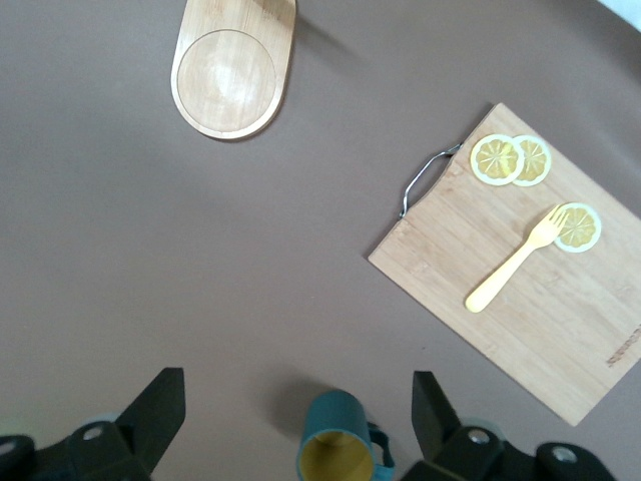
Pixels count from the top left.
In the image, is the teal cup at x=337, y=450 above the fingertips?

no

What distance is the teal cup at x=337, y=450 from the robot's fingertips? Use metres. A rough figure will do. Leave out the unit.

0.37

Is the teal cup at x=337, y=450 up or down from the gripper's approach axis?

down

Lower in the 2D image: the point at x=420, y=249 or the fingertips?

the fingertips

